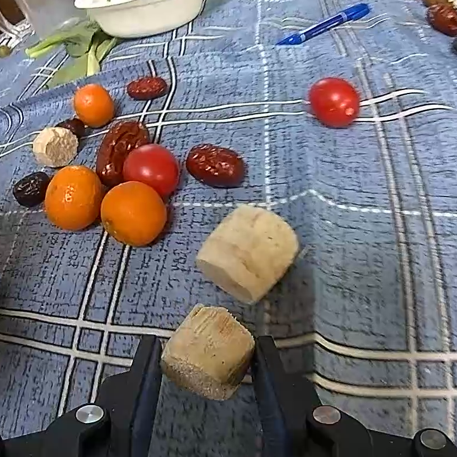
If objects were handed over in order from the top of the image to the bottom, which of the small orange @ (92,101) or the orange fruit @ (134,213) would be handed over last? Return JSON. -> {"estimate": "the orange fruit"}
Which side of centre would the small orange @ (92,101) appear on in a copy of this photo wrongly mirrored left-to-right twice, right or left? Return JSON. -> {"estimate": "left"}
Say the orange fruit @ (134,213) is blown leftward. Does it drift toward the middle or the edge of the image? Return JSON. -> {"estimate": "the edge"}
With y measured downward from the top of the image, whose center has the higher y number, the orange fruit @ (134,213) or the small orange @ (92,101)? Return JSON. -> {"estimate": "the orange fruit"}
